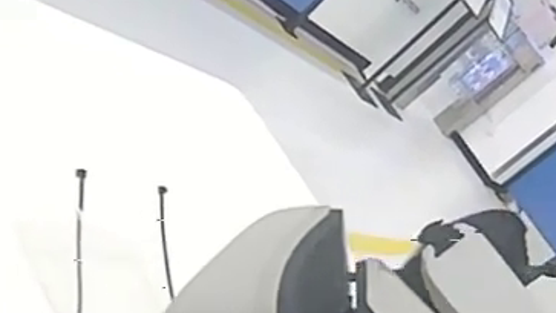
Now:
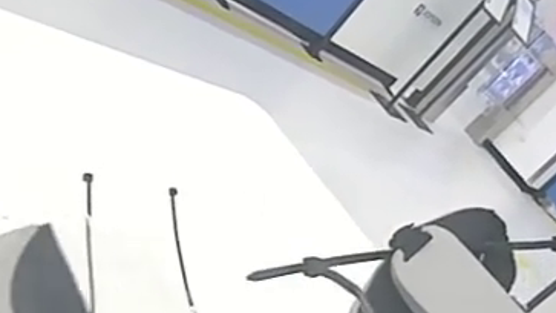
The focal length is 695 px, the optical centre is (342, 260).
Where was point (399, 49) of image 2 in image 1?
[375, 33]
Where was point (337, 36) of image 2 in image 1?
[314, 13]
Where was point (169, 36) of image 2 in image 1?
out of view
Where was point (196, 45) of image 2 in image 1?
[170, 10]
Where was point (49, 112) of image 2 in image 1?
[38, 94]
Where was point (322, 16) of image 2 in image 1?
out of view
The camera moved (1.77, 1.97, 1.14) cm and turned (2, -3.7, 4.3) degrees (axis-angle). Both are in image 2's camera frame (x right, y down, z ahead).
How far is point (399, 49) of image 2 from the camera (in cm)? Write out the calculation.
In image 1: (375, 33)
Lens distortion: small
Corrected for the turn = (375, 33) rotated by (-2, 3.7, -4.3) degrees = (403, 55)
Shift in y = 55 − 49 = 6 px, too small to triangulate
Estimated depth ≈ 353.5 cm
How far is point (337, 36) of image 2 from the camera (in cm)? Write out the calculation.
In image 1: (314, 13)
Lens distortion: small
Corrected for the turn = (314, 13) rotated by (-2, 3.7, -4.3) degrees = (342, 41)
Shift in x = 342 − 337 = 5 px, too small to triangulate
Estimated depth ≈ 323.5 cm
